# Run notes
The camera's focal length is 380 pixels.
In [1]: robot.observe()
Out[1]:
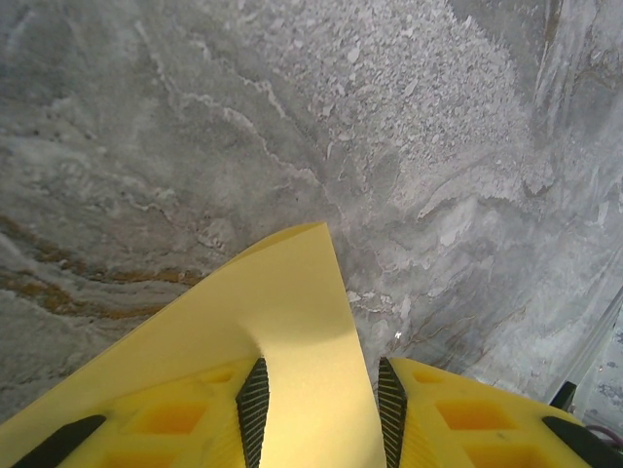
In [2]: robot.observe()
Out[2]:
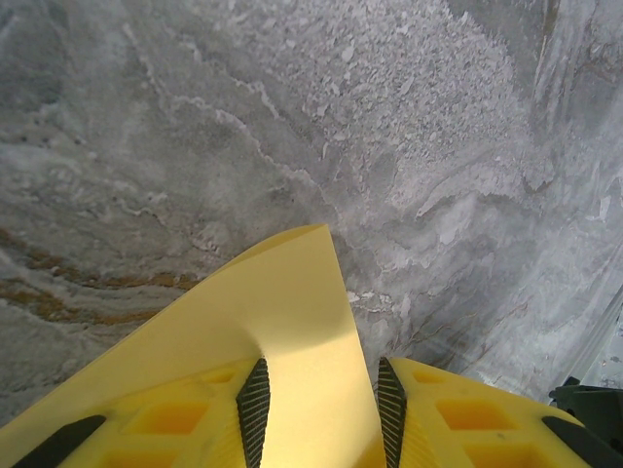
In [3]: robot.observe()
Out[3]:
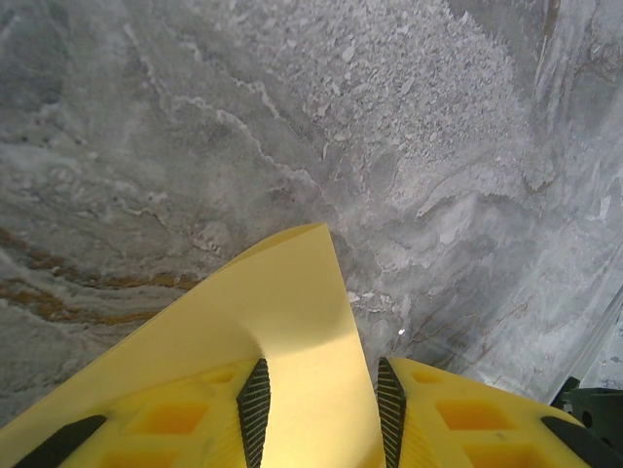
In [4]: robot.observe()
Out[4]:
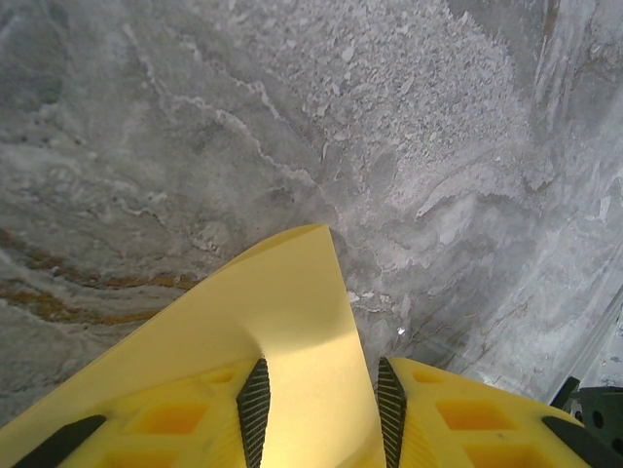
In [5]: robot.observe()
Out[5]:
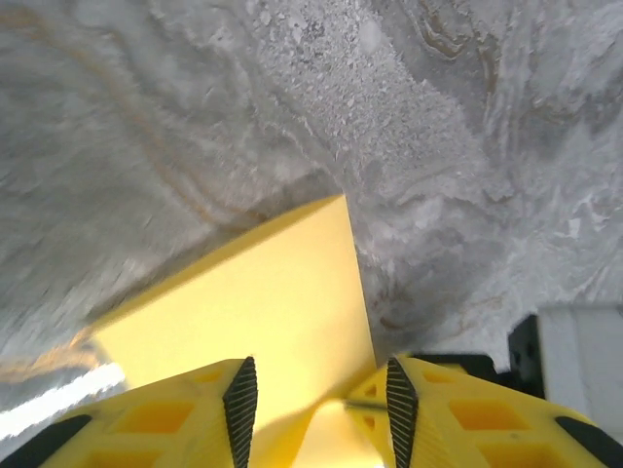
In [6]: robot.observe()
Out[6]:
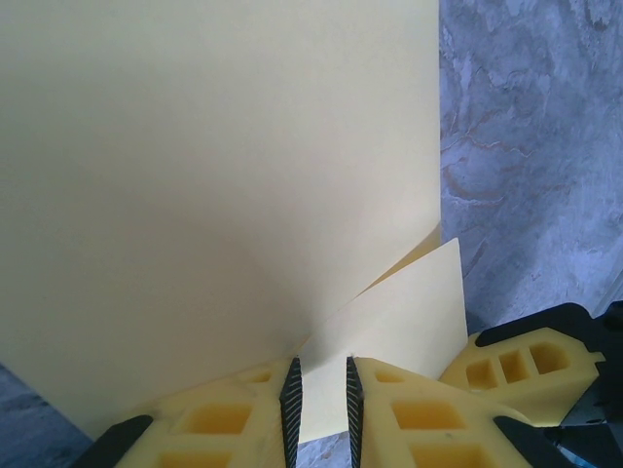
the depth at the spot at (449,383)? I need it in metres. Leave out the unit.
0.140
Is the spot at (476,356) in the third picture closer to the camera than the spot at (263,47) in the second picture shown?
no
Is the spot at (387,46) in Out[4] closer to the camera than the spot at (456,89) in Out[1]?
yes
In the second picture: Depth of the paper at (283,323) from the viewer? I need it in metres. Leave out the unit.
0.093
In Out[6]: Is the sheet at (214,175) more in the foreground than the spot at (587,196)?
yes
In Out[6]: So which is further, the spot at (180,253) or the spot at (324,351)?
spot at (324,351)
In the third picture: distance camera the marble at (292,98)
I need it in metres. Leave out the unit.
0.077
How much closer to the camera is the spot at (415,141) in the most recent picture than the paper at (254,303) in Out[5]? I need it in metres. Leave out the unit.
0.044
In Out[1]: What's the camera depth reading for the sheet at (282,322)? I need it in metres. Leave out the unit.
0.093
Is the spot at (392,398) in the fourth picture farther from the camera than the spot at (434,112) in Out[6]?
no
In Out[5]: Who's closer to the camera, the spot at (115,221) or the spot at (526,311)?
spot at (115,221)
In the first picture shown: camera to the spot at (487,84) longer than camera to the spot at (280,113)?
yes
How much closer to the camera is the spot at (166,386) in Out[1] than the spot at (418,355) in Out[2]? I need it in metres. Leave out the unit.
0.077
